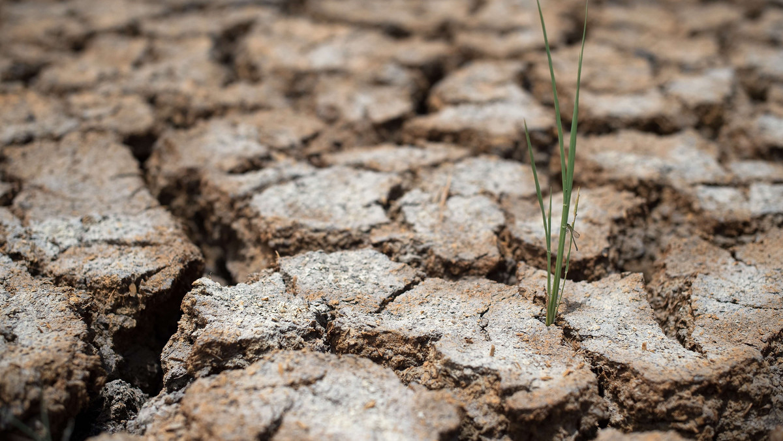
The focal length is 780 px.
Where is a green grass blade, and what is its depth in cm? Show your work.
Position in the image: (536, 182)
Edges: (524, 121), (547, 243)
Span in pixels = √((547 - 524)² + (243 - 121)²) = 124 px
True span ≈ 4.5 cm
Depth = focal length · true span / span in pixels = 780 · 4.5 / 124 = 28.3 cm
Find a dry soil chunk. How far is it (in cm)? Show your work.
Position in the image: (327, 50)
Edges: (238, 50), (445, 51)
Span in pixels = √((445 - 238)² + (51 - 50)²) = 207 px
True span ≈ 13.0 cm
Depth = focal length · true span / span in pixels = 780 · 13.0 / 207 = 49.0 cm
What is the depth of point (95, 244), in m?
0.338
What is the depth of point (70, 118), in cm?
42.3
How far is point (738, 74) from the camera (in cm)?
47.0
